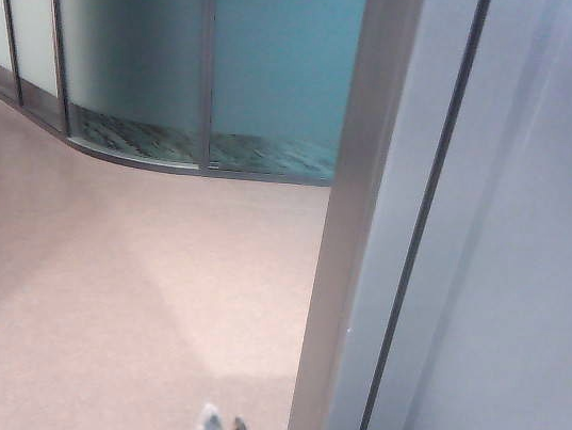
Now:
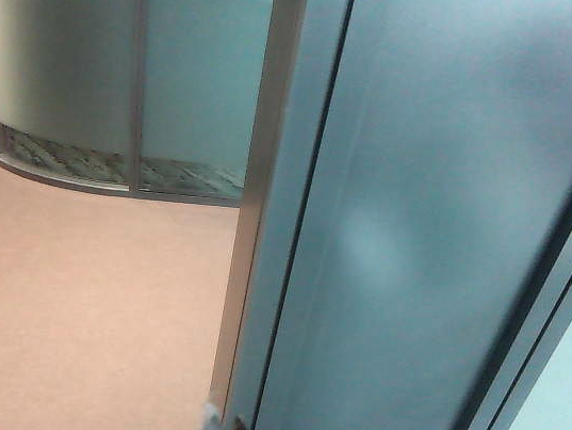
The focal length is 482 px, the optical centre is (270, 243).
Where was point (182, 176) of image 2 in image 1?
[252, 157]
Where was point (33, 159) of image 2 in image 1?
[106, 142]
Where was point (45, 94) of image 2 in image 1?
[116, 74]
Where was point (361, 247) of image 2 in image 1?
out of view
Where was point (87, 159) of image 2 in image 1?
[158, 142]
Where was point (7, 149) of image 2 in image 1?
[82, 133]
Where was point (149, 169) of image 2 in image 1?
[219, 148]
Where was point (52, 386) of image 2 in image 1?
[120, 355]
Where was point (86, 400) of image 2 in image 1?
[155, 370]
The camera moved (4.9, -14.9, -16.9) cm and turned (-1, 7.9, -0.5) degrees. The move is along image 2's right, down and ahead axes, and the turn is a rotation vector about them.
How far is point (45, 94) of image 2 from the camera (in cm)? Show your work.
Match in image 1: (116, 74)
Lens distortion: small
With the camera's turn undone = (116, 74) rotated by (1, -7.9, 0.5) degrees = (39, 53)
Parallax in y = 53 - 94 = -41 px
Pixels from centre = 53 - 243 = -190 px
Depth = (focal length · move down - pixels from centre · move ahead) / parallax = (482 · (-14.9) - (-190) · (-16.9)) / (-41) = (-7181.8 - 3211) / (-41) = -10392.8 / (-41) = 253.5 cm
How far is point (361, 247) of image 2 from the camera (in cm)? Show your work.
Match in image 1: out of view, so can't triangulate
Depth ≈ 37.7 cm
